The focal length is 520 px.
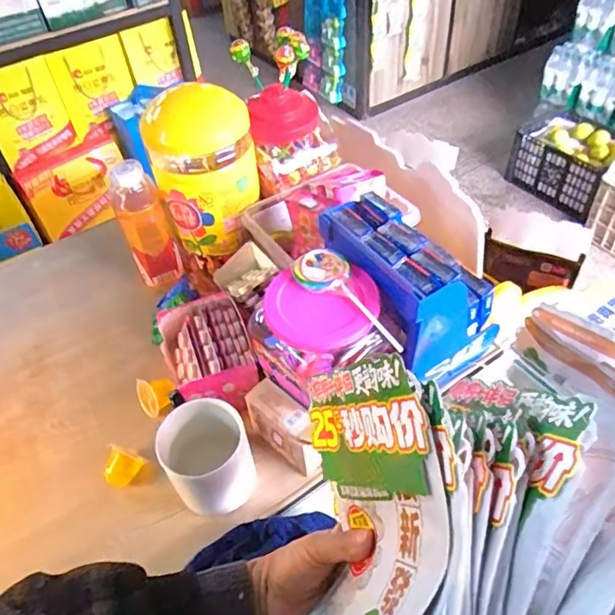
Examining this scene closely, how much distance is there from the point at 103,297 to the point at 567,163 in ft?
6.761

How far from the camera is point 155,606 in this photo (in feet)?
1.262

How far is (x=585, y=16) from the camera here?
2214mm

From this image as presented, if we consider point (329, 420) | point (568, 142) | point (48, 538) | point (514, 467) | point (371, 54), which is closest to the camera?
point (514, 467)

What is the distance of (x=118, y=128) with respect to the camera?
199.8 cm

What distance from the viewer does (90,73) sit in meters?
1.851

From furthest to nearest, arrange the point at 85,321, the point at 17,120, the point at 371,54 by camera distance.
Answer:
the point at 371,54, the point at 17,120, the point at 85,321

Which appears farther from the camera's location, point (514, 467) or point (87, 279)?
point (87, 279)

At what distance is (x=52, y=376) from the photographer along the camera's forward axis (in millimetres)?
695

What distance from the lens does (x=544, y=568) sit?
27.1 centimetres

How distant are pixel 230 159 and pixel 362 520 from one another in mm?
464

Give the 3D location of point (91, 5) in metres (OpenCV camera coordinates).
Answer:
(-0.695, -0.972, 1.686)

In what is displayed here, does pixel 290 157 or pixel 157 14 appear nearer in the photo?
pixel 290 157

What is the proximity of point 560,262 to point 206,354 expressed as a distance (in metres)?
0.628

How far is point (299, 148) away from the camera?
768 mm

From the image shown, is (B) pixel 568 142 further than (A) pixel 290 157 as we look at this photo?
Yes

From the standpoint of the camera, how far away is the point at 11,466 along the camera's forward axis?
2.015 ft

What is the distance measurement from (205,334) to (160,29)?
1.663 metres

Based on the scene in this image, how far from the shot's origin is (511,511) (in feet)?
0.924

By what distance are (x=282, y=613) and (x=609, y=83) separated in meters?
2.531

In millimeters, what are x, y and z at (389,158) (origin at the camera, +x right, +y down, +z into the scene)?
(127, -229, 803)

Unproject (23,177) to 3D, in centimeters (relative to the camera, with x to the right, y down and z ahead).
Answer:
(-99.5, -45.3, 183.1)

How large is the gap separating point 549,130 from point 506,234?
5.554ft
